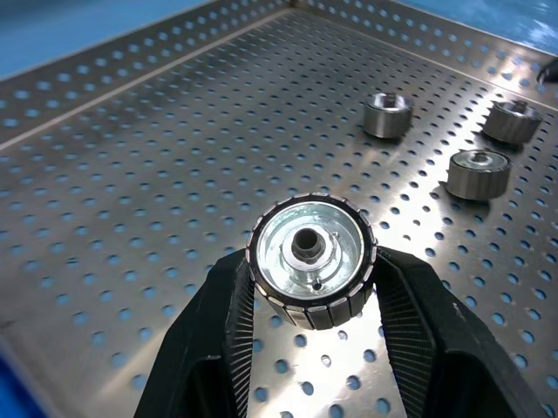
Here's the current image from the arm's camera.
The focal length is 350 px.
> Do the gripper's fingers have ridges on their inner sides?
Yes, the inner sides of both fingers are ridged.
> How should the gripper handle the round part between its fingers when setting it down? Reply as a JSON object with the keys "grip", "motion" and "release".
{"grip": "hold it firmly by opposite sides of its rim", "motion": "lower it slowly and keep it level", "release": "open the fingers only once it rests flat"}
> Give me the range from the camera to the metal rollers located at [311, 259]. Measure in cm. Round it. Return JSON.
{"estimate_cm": 10}
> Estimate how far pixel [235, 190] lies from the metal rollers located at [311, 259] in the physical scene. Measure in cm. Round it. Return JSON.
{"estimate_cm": 16}
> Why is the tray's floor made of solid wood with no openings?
It isn't; it's perforated metal.
